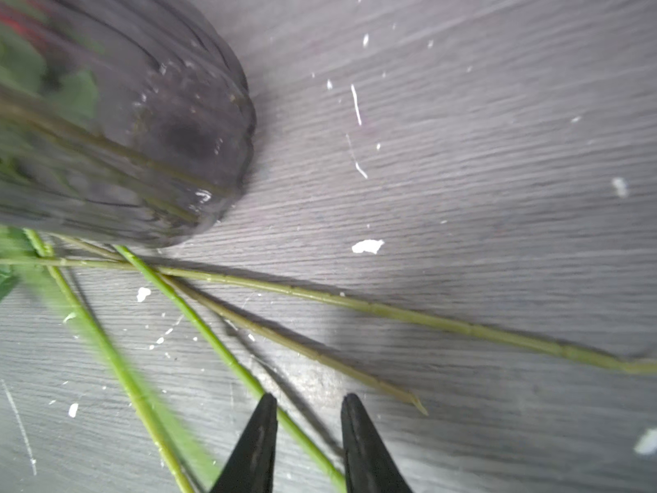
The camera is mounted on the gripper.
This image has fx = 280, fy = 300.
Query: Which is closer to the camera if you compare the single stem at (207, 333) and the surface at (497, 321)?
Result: the surface at (497, 321)
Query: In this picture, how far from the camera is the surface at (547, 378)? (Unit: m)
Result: roughly 0.10 metres
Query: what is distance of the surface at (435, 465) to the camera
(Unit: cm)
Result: roughly 11 centimetres
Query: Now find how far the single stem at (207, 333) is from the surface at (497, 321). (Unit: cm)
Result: roughly 13 centimetres
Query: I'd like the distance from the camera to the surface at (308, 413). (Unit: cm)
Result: roughly 12 centimetres
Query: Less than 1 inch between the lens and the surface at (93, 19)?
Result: no
